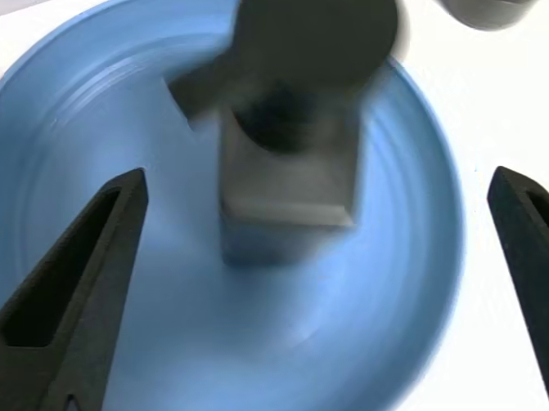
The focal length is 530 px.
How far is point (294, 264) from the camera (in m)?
0.224
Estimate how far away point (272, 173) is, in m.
0.138
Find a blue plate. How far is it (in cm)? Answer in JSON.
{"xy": [271, 356], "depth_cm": 22.3}
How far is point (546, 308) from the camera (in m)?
0.093
